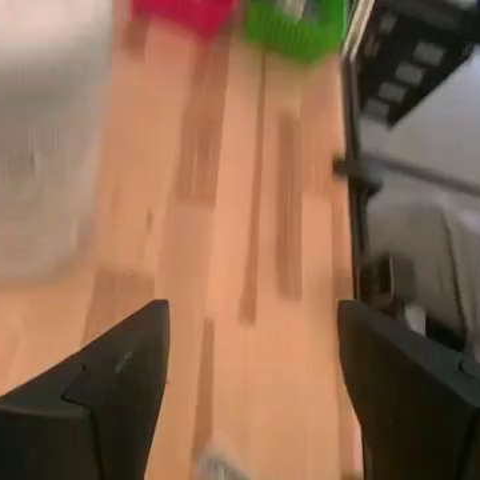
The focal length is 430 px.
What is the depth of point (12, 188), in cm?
20.6
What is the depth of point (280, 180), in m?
0.428
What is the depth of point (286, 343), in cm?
36.2
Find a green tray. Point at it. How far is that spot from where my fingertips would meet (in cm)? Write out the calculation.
Where the fingertips would meet: at (261, 319), depth ≈ 11.0 cm
Green tray: at (303, 39), depth ≈ 47.1 cm
Ahead = object depth − fingertip depth = 47.1 − 11.0 = 36.1 cm
Right of the fingertips ≈ 8.0 cm
Down from the fingertips ≈ -24.3 cm
Straight-line distance = √(ahead² + right² + down²) = √(36.1² + 8.0² + (-24.3)²) = 44.2 cm
